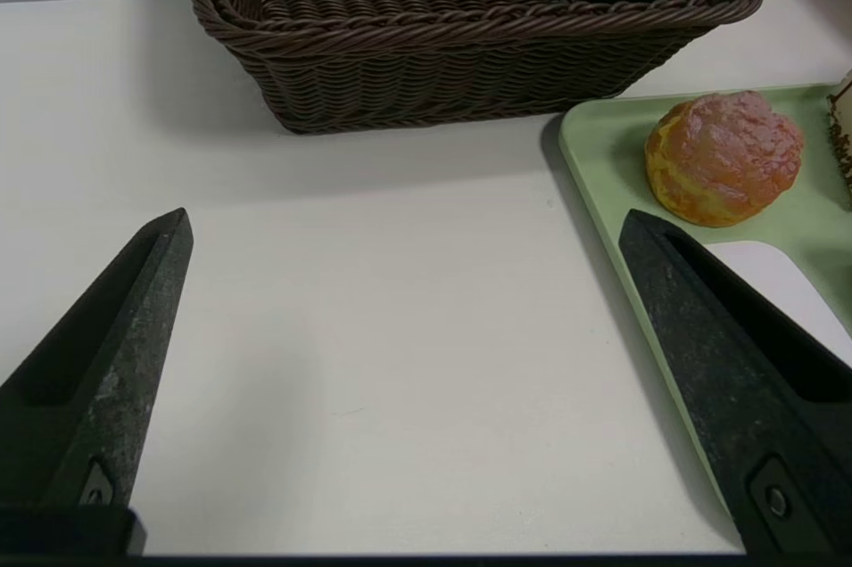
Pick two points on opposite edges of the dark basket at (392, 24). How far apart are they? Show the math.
Actual size: about 25.1 cm
Edge pixels: (205, 28), (711, 28)
Apparent size = 711 - 205 = 506 px
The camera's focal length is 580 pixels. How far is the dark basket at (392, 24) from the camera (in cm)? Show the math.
Distance from the camera = focal length * actual size / apparent size = 580 * 25.1 / 506 = 28.8 cm
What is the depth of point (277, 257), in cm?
30.7
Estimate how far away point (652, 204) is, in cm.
33.0
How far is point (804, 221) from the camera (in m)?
0.328
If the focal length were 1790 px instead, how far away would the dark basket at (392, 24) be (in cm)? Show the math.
Distance from the camera = focal length * actual size / apparent size = 1790 * 25.1 / 506 = 88.8 cm
